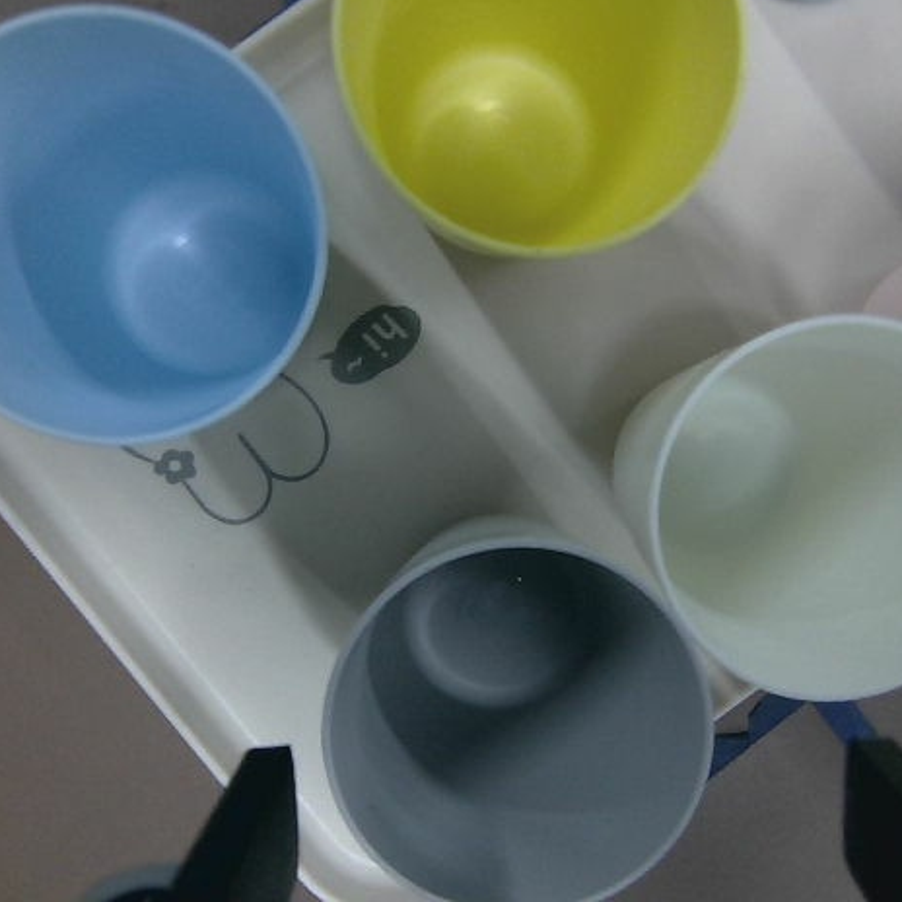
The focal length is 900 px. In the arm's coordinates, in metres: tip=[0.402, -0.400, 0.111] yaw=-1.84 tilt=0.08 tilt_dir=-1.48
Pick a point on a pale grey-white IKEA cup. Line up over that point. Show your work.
Pale grey-white IKEA cup: at (821, 485)
Going straight down, the gripper lands at: (512, 605)
Error right in the image ≈ 0.086 m
Error up in the image ≈ 0.036 m
Image right, in the arm's axes = (cos(yaw), sin(yaw)) = (cos(-1.84), sin(-1.84)) = (-0.266, -0.964)
Image up, in the arm's axes = (-sin(yaw), cos(yaw)) = (0.964, -0.266)
Move = error right · image right + error up · image up = 0.086 · (-0.266, -0.964) + 0.036 · (0.964, -0.266) = (0.012, -0.092) m
Goal = tip + move = (0.402, -0.400) + (0.012, -0.092) = (0.414, -0.492) m
Distance to move = √(0.012² + (-0.092)²) = 0.093 m
Lined up before the move (within 0.02 m)? 0.093 ≥ 0.02, so no
